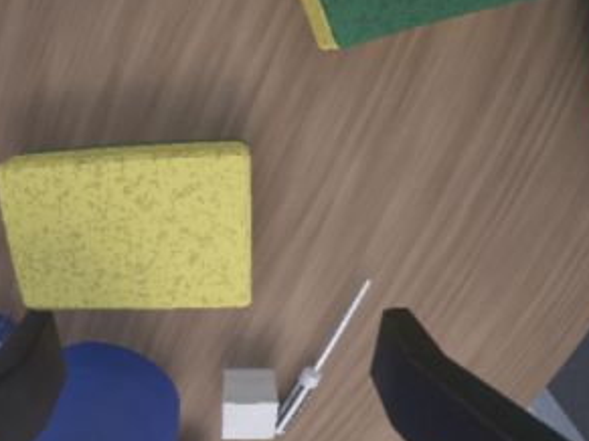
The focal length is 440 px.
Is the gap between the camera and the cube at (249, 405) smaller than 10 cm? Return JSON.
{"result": false}
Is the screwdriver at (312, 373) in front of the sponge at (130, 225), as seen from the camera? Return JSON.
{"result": false}
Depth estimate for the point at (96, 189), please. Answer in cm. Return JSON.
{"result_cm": 16.1}
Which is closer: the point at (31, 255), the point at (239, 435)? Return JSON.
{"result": "point at (31, 255)"}
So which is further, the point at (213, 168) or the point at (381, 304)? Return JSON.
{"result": "point at (381, 304)"}
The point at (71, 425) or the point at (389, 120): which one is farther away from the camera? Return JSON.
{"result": "point at (389, 120)"}
